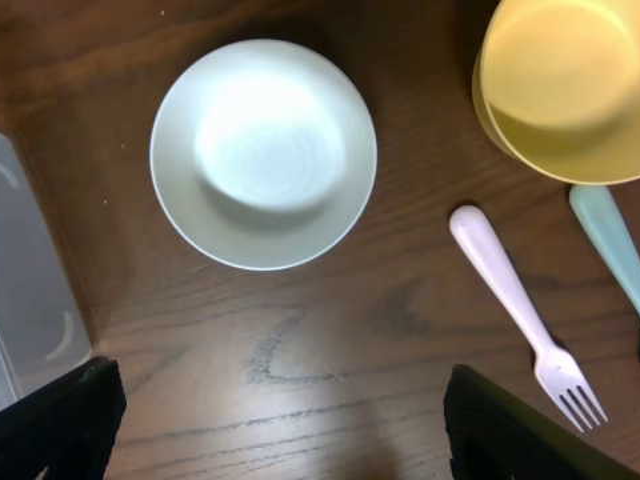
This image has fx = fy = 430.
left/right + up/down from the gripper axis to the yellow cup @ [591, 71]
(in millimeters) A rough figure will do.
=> right 182 and up 56
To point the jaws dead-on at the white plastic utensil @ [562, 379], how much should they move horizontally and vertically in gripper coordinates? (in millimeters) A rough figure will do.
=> right 181 and down 125
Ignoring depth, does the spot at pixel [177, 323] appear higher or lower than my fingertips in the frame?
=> higher
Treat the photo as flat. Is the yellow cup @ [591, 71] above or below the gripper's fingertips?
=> above
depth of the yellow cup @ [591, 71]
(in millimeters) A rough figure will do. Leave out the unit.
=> 250
